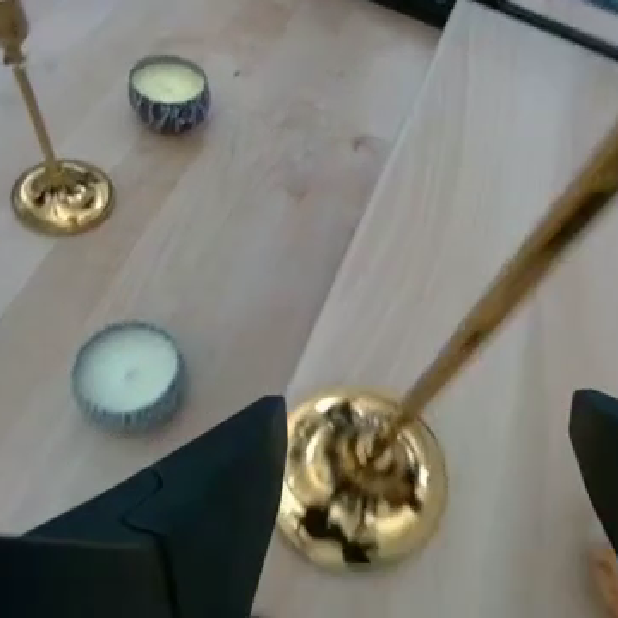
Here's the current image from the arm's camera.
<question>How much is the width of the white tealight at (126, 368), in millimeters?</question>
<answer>57 millimeters</answer>
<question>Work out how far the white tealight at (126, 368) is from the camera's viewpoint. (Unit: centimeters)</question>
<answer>32.4 centimeters</answer>
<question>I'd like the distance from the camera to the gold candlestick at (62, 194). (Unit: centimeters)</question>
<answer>39.2 centimeters</answer>
